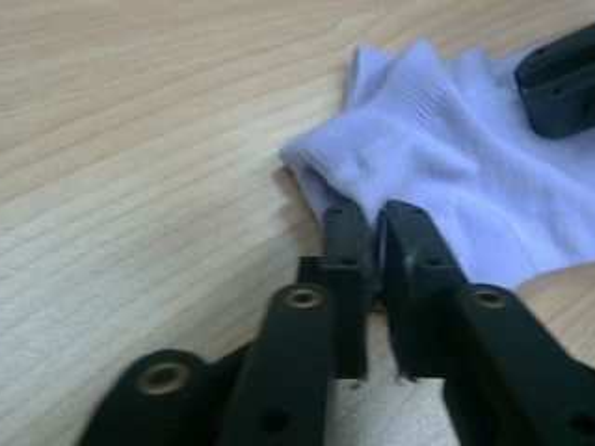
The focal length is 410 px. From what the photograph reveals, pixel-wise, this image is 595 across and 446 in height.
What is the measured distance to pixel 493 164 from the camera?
0.117 meters

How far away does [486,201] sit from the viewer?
114 millimetres

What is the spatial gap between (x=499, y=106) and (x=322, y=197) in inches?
3.40

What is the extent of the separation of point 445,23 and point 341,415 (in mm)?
174

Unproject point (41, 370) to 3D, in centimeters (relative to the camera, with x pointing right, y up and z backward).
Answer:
(-5.7, -3.3, -9.6)

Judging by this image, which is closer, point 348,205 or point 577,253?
point 348,205

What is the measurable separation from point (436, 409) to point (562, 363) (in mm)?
63

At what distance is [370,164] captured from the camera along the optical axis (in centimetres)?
10.6

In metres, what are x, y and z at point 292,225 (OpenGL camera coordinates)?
(-0.001, -0.001, -0.122)

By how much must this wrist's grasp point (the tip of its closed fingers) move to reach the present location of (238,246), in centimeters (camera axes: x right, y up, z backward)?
(-3.7, 0.1, -0.4)

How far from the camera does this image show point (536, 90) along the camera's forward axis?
142 millimetres

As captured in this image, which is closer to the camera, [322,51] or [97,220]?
[97,220]

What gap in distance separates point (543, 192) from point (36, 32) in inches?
6.68

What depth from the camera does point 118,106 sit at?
0.130 meters

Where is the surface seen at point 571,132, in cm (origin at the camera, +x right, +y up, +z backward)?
(10.3, 3.4, -14.2)

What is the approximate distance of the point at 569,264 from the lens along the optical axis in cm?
12.3

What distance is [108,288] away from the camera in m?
0.106

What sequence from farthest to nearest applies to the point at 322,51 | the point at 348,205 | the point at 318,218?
the point at 322,51
the point at 318,218
the point at 348,205

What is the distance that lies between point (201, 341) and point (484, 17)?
0.643 ft

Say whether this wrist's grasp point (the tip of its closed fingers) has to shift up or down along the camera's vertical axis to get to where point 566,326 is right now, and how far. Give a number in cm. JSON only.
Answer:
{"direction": "down", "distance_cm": 2.6}

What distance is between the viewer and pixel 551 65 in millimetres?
142

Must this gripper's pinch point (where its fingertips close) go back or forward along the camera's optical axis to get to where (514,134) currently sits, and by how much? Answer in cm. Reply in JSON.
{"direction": "forward", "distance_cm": 3.1}

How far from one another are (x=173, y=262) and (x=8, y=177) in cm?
5.0

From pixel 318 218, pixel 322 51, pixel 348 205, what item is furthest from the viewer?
pixel 322 51

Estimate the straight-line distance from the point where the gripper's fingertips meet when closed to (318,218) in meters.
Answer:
0.017

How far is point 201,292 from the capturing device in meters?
0.109
